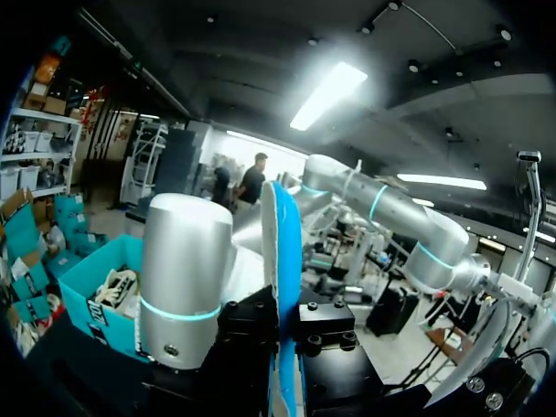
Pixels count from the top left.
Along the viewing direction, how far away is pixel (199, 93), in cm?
The depth of pixel (199, 93) is 367.8 cm.
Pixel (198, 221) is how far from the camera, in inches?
The camera sees pixel (198, 221) at a depth of 5.9 in.
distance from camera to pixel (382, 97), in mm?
Along the camera's viewing axis, pixel (382, 97) is 2113 mm out.
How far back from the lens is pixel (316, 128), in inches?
The camera is separated from pixel (316, 128) by 158.8 in.
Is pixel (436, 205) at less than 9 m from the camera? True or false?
True.
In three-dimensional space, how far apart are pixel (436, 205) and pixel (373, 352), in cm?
As the crow flies, pixel (436, 205) to pixel (373, 352) is 565.8 cm.
